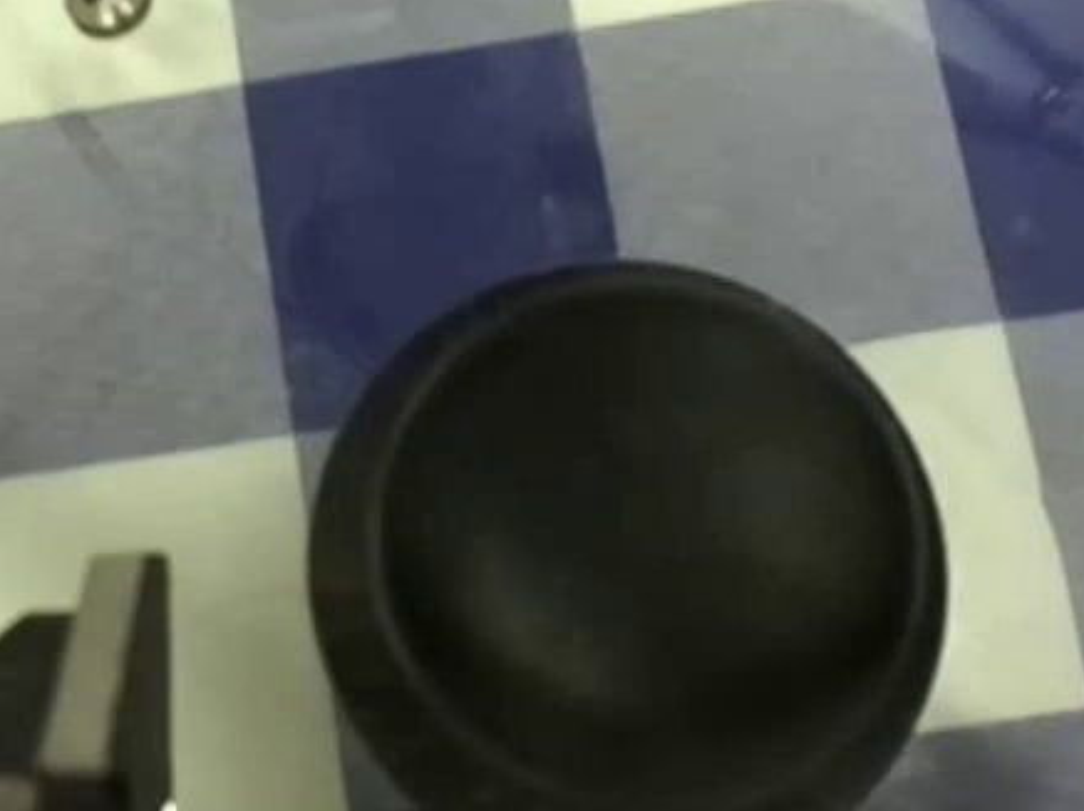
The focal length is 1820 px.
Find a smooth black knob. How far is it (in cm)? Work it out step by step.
Position in the image: (636, 551)
Edges: (314, 613), (943, 543)
Span in pixels = sqrt((943 - 314)^2 + (613 - 543)^2) = 633 px
True span ≈ 5.4 cm
Distance from the camera = focal length * true span / span in pixels = 1820 * 5.4 / 633 = 15.5 cm
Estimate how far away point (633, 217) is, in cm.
21.0
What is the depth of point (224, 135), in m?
0.216
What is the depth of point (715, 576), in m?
0.150
